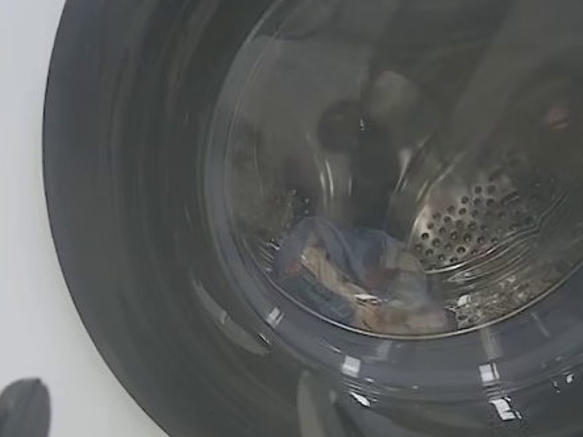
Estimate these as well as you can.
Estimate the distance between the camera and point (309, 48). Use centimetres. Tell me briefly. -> 39.7 centimeters.
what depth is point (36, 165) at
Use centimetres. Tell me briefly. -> 39.5 centimeters, roughly.
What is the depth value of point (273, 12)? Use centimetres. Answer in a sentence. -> The camera is 37.5 centimeters from point (273, 12).
